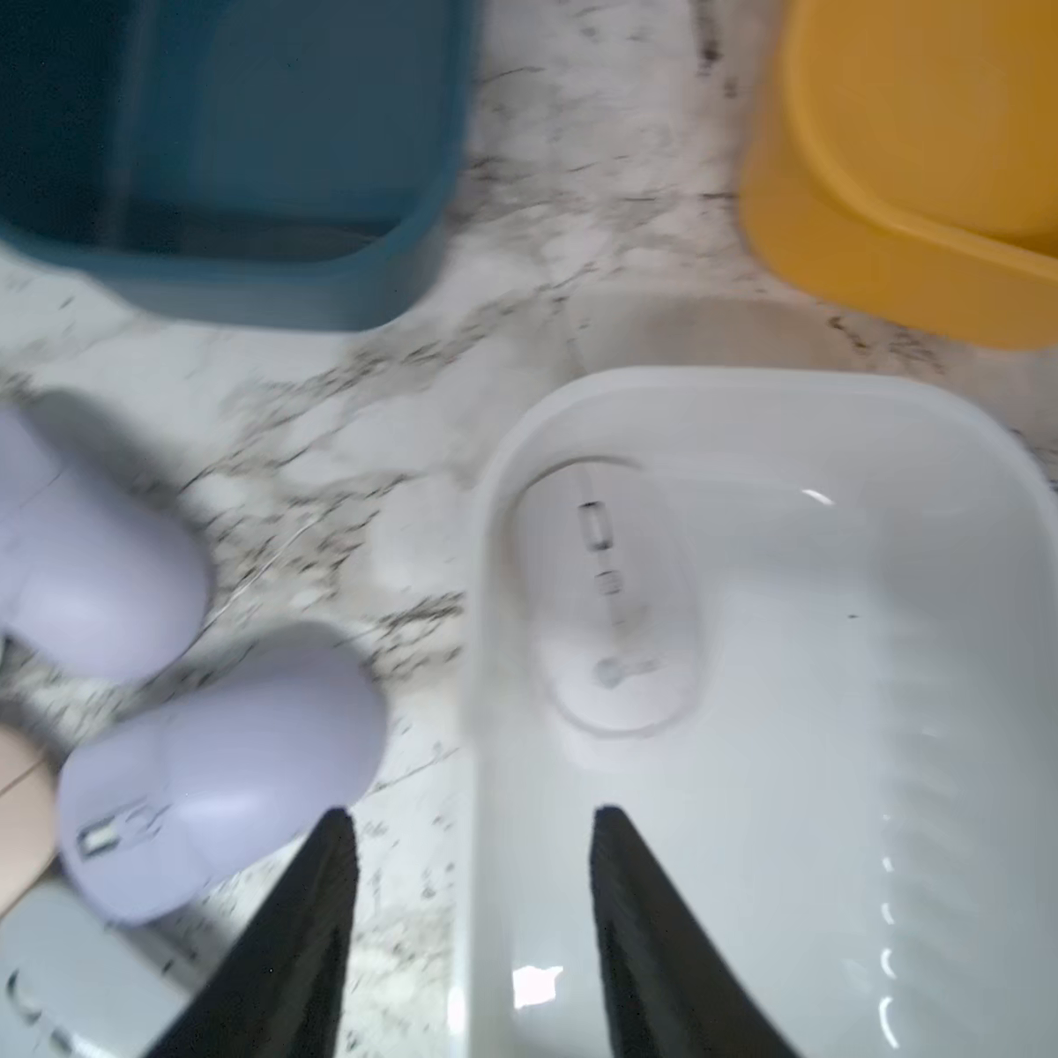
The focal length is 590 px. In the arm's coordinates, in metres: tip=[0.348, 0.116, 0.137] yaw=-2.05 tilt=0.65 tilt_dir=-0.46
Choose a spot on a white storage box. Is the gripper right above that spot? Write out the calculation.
White storage box: pixel (935, 441)
Where the gripper would land: (488, 734)
Offset right in the image ≈ 0.133 m
Offset up in the image ≈ 0.086 m
Image right, in the arm's axes = (cos(yaw), sin(yaw)) = (cos(-2.05), sin(-2.05)) = (-0.461, -0.887)
Image up, in the arm's axes = (-sin(yaw), cos(yaw)) = (0.887, -0.461)
Move = offset right · image right + offset up · image up = 0.133 · (-0.461, -0.887) + 0.086 · (0.887, -0.461) = (0.015, -0.158) m
New position = tip + move = (0.348, 0.116) + (0.015, -0.158) = (0.363, -0.042) m
Distance to move = √(0.015² + (-0.158)²) = 0.159 m
Lined up (within 0.02 m)? 0.159 ≥ 0.02, so no
